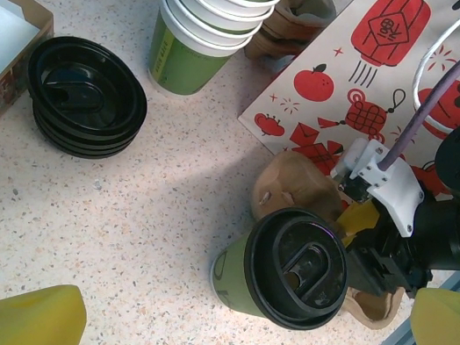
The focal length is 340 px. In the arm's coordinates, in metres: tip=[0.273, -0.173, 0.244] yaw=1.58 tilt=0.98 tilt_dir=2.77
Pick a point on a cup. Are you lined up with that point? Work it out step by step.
Cup: at (282, 275)
Going straight down, the gripper lands at: (115, 316)
Offset right in the image ≈ 0.083 m
Offset up in the image ≈ 0.026 m
Image right, in the arm's axes = (cos(yaw), sin(yaw)) = (cos(1.58), sin(1.58)) = (-0.009, 1.000)
Image up, in the arm's axes = (-sin(yaw), cos(yaw)) = (-1.000, -0.009)
Move = offset right × image right + offset up × image up = 0.083 × (-0.009, 1.000) + 0.026 × (-1.000, -0.009) = (-0.027, 0.083) m
New position = tip + move = (0.273, -0.173) + (-0.027, 0.083) = (0.246, -0.090) m
Length of the move = √((-0.027)² + 0.083²) = 0.087 m
Lined up (within 0.02 m)? 0.087 ≥ 0.02, so no
